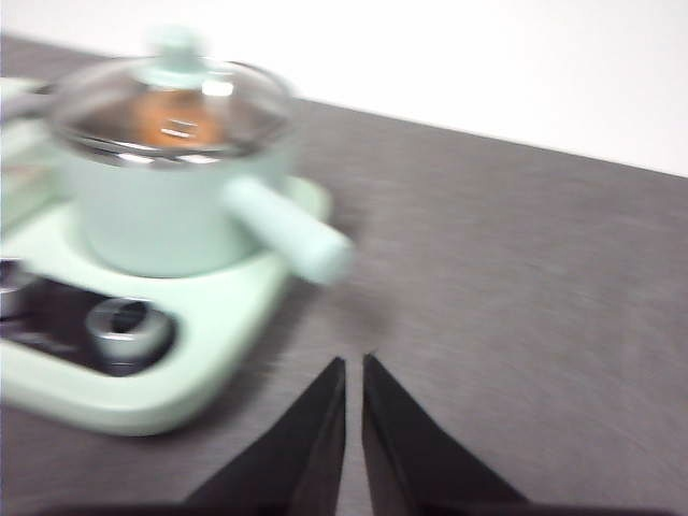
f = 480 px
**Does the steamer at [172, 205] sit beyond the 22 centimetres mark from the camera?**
yes

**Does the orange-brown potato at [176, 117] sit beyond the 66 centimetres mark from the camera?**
no

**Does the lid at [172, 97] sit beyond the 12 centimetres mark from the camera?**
yes

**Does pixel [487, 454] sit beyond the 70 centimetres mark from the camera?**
no

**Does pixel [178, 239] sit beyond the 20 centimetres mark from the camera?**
yes

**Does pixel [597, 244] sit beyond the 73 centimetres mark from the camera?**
no

